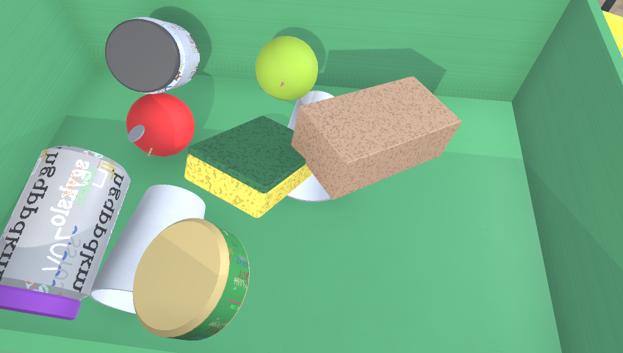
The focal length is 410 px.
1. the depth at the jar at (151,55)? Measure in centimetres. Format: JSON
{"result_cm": 41.6}
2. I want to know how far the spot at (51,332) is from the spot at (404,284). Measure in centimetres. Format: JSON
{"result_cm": 34.0}
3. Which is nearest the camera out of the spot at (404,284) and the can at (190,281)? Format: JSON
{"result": "can at (190,281)"}
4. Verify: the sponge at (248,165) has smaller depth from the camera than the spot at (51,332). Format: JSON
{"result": true}
